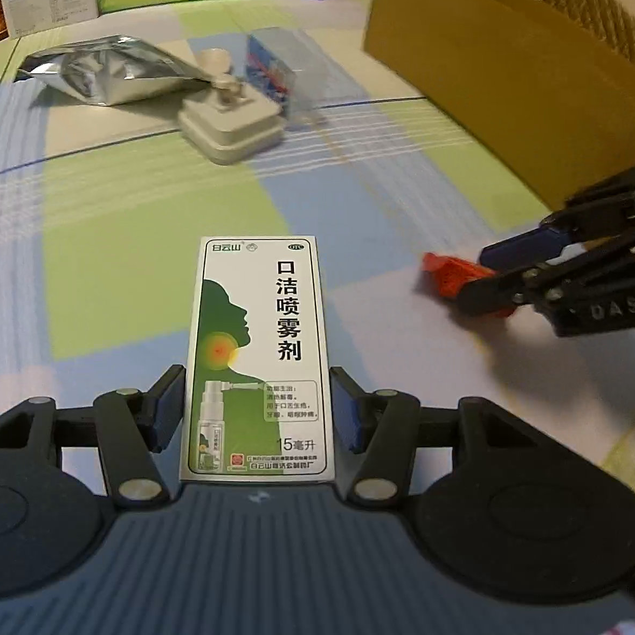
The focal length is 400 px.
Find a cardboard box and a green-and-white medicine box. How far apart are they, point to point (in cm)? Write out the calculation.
Cardboard box: pixel (561, 108), depth ≈ 22.6 cm
Green-and-white medicine box: pixel (259, 402), depth ≈ 12.8 cm
Offset across the image ≈ 29.1 cm
Depth offset = 22.6 − 12.8 = 9.8 cm
Total distance = √(offset across the image² + depth offset²) = √(29.1² + 9.8²) = 30.7 cm
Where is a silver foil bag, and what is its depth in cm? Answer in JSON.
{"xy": [105, 71], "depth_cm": 28.2}
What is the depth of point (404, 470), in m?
0.065
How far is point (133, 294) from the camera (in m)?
0.210
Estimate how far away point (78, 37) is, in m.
0.404
